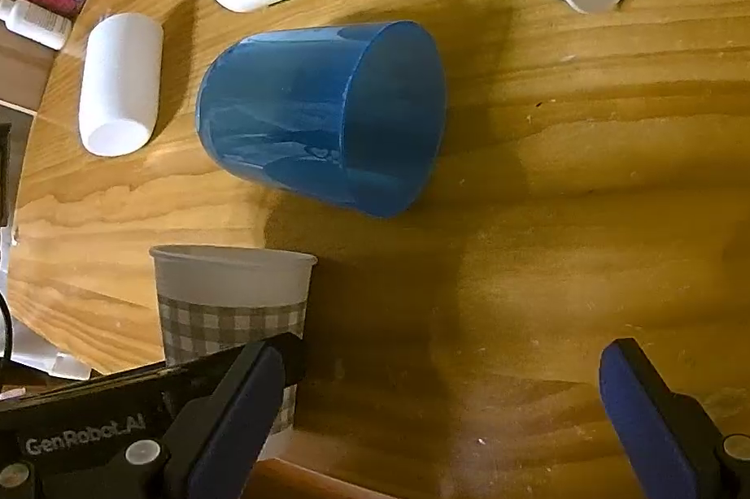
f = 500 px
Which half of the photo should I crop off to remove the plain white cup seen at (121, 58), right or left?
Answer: Left.
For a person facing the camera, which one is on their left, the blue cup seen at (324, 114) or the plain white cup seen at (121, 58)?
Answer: The blue cup.
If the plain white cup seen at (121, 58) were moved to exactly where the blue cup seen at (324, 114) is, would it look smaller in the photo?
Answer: No.
